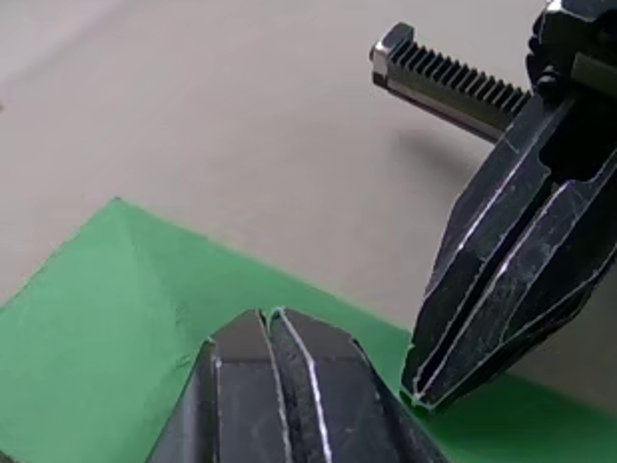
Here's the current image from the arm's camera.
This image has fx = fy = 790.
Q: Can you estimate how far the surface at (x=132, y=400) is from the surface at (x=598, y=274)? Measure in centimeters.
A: approx. 8 centimeters
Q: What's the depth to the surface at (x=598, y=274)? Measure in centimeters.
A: approx. 14 centimeters
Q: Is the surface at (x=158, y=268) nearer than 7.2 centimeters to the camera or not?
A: nope
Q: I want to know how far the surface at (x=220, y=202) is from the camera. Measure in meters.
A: approx. 0.18 meters
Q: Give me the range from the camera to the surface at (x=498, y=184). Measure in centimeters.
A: approx. 15 centimeters
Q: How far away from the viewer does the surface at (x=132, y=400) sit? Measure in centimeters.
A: approx. 12 centimeters
